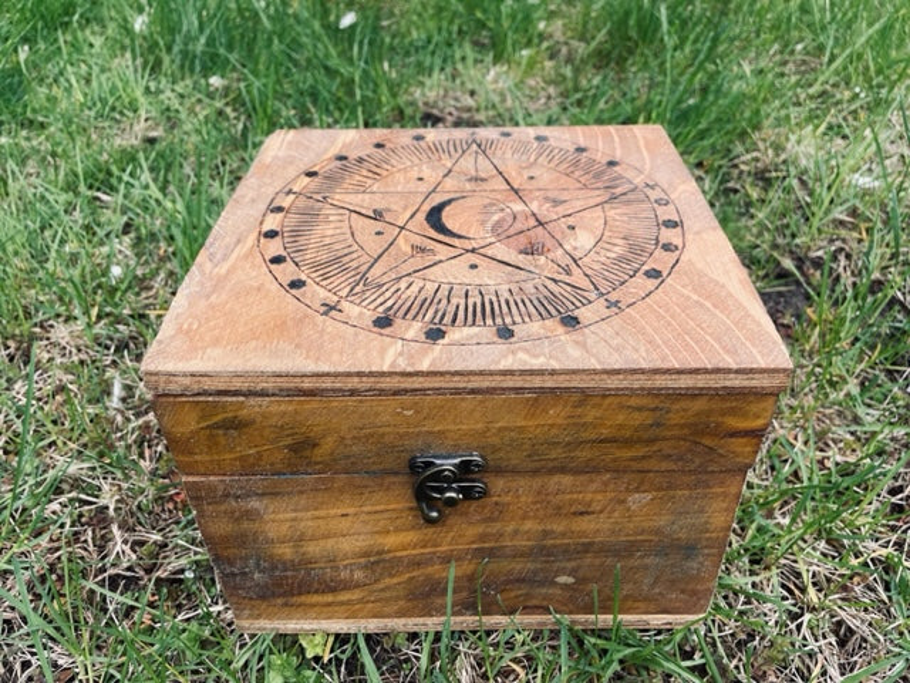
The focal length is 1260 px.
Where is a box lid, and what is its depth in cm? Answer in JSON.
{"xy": [467, 273], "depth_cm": 46.6}
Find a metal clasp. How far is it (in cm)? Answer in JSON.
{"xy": [445, 481], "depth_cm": 44.5}
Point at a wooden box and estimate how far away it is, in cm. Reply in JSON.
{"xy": [468, 382], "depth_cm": 42.4}
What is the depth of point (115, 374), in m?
0.60
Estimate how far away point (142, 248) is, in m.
0.66
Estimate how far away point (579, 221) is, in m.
0.50
